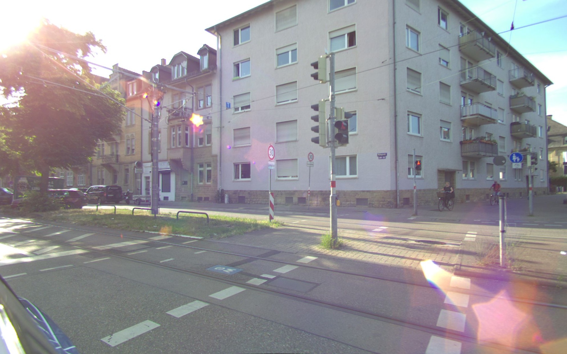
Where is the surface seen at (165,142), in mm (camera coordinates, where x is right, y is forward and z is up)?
(-11808, 30702, 3350)

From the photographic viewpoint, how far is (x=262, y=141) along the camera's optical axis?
23868 mm

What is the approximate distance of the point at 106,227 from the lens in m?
10.8

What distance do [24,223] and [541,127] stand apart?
55.1 m

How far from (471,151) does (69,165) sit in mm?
28672

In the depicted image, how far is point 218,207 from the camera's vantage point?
24.2 metres

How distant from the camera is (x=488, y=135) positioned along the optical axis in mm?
28944

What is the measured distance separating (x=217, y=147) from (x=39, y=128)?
12903 mm

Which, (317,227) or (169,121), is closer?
(317,227)

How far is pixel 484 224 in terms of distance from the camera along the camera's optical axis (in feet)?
37.2

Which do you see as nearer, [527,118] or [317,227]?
[317,227]

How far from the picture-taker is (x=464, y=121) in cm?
2486

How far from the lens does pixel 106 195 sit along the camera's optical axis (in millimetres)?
28841

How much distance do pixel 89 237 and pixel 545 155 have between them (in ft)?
172

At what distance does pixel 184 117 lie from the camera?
29.3 meters

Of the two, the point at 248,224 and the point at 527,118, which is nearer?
the point at 248,224

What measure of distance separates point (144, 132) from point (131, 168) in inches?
177

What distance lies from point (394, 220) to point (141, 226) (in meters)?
10.9

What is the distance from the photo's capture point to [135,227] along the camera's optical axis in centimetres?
1079

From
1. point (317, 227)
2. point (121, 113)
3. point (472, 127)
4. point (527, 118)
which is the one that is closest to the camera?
point (317, 227)

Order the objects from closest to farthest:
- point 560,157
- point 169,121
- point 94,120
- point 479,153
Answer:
point 94,120
point 479,153
point 169,121
point 560,157

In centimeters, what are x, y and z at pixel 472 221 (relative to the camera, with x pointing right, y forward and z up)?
(852, 1297, -194)

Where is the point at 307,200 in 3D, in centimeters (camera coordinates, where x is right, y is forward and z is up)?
(203, 2138, -172)
